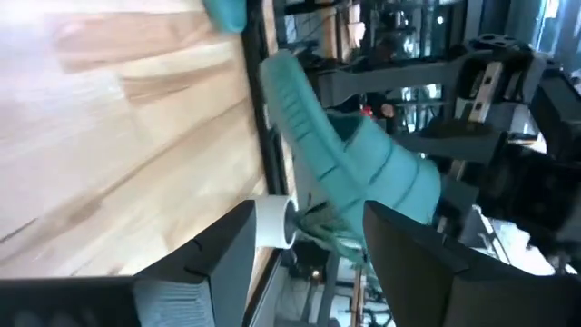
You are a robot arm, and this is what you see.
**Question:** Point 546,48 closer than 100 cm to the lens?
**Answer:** No

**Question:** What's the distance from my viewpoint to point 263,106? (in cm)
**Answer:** About 56.1 cm

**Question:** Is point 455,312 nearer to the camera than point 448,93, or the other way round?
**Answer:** Point 455,312

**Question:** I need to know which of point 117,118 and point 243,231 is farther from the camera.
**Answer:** Point 117,118

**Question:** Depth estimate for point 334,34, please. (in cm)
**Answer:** About 145.5 cm

